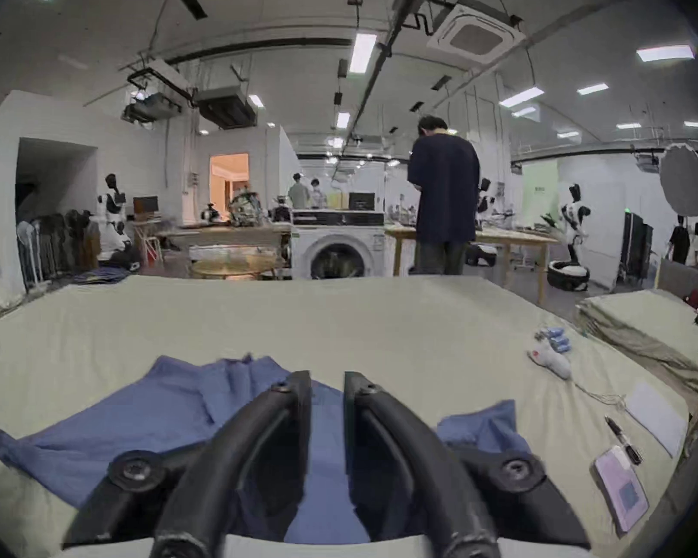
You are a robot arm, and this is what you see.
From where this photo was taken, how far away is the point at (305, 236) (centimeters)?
About 146.1 cm
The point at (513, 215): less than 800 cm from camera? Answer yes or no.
Yes
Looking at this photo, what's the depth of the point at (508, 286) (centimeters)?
About 289.6 cm
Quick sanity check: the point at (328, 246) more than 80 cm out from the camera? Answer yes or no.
Yes
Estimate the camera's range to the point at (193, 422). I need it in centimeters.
About 28.0 cm
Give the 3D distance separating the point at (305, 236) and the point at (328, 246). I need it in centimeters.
About 15.7 cm
